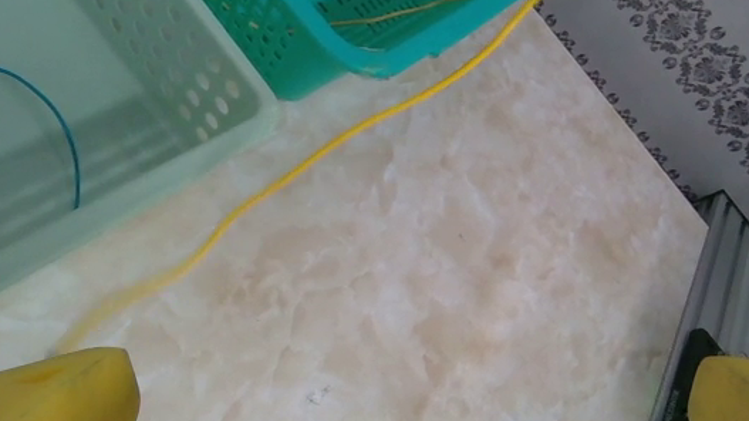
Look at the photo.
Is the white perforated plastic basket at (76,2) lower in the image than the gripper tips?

no

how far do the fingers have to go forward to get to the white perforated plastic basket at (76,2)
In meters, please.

approx. 0.244 m

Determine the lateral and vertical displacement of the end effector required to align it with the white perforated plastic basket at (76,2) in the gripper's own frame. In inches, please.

left: 7.3 in; up: 1.0 in

